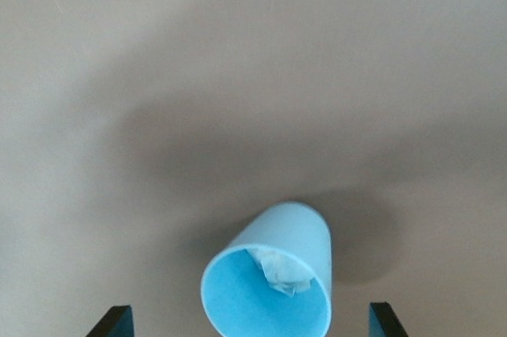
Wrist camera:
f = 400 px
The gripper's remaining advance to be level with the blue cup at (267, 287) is 9.1 centimetres.
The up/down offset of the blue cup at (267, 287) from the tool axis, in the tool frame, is 3.2 centimetres down.
